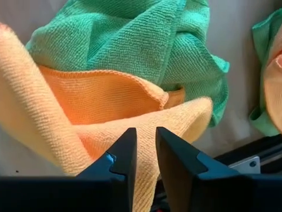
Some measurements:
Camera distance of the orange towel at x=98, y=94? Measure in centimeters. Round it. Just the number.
15
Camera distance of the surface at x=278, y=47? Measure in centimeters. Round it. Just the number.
19
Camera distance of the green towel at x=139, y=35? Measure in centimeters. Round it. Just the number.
15
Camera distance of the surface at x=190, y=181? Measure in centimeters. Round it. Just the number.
6
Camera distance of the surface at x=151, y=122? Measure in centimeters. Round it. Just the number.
14
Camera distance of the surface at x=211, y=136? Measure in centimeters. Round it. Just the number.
26
